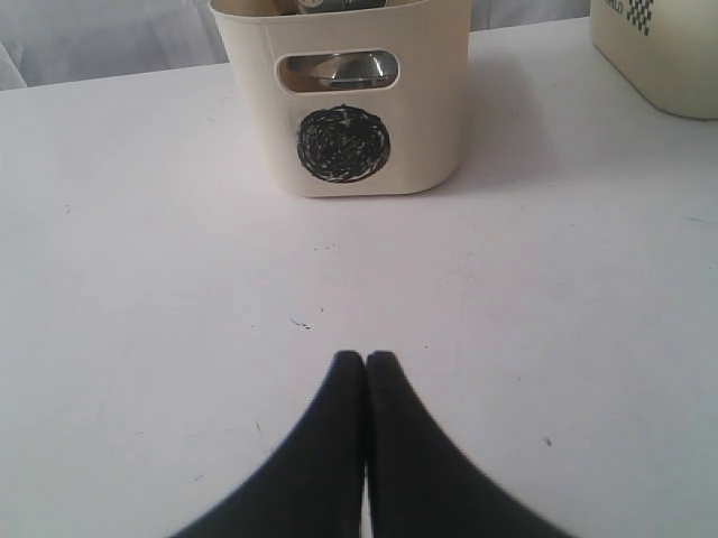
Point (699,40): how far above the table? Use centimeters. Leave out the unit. 7.1
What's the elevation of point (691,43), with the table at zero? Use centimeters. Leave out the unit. 6.7
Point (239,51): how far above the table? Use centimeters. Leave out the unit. 12.3
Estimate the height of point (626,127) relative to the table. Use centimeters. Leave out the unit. 0.0
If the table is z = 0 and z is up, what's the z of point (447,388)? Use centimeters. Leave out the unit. 0.0
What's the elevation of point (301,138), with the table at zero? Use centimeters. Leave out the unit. 5.9
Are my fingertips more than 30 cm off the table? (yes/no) No
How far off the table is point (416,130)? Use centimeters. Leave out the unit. 5.9
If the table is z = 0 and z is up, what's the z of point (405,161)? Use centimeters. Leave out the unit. 3.5
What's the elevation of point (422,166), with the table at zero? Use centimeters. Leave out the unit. 2.7
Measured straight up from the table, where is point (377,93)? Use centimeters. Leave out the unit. 9.0
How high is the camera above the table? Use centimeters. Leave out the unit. 24.0
